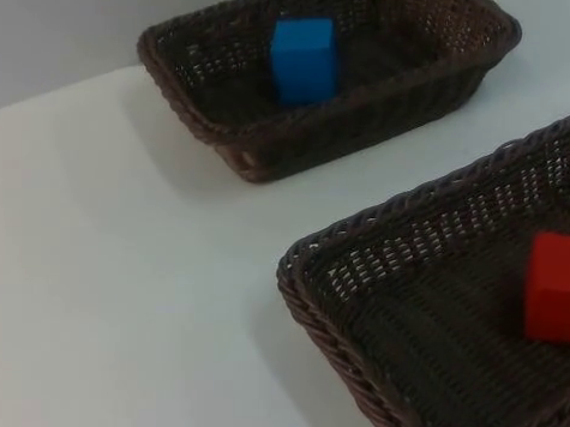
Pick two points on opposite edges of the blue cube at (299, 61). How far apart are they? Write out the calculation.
Real size ≈ 5.4 cm
Edges: (271, 63), (336, 59)
Size in the image = √((336 - 271)² + (63 - 59)²) = 65 px
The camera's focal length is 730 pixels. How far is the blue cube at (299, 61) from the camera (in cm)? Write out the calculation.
Depth = focal length × real size / size in the image = 730 × 5.4 / 65 = 60.6 cm
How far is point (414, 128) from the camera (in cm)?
64.1
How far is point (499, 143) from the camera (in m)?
0.623
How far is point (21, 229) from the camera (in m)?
0.586
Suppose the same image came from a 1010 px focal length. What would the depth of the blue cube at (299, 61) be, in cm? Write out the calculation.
Depth = focal length × real size / size in the image = 1010 × 5.4 / 65 = 83.9 cm
